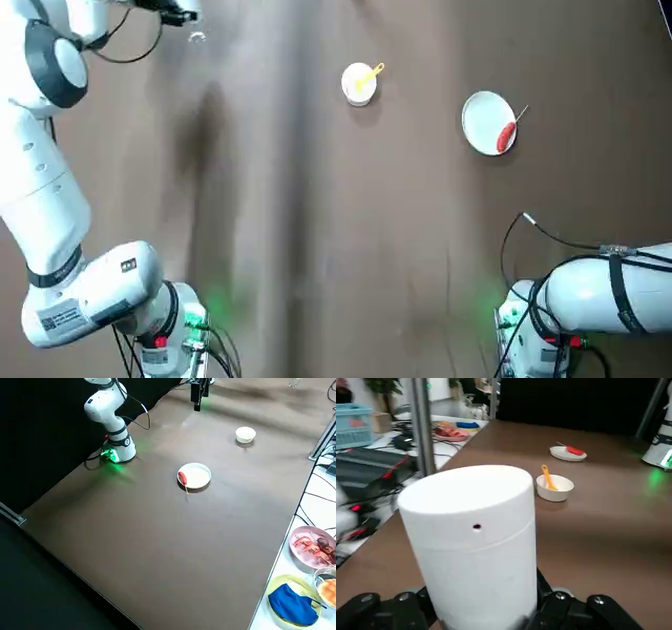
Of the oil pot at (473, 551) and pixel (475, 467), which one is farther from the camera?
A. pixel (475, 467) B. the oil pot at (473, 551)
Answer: A
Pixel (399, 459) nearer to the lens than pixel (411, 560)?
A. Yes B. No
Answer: B
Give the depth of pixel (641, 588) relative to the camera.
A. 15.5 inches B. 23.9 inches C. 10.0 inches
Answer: A
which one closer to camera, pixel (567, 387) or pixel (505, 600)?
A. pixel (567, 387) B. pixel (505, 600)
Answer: B
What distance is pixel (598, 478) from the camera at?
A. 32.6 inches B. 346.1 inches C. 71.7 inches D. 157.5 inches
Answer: A
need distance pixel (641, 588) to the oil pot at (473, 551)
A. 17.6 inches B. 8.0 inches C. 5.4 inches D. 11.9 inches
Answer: A
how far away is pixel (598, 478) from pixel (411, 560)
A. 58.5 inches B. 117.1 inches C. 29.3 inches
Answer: C
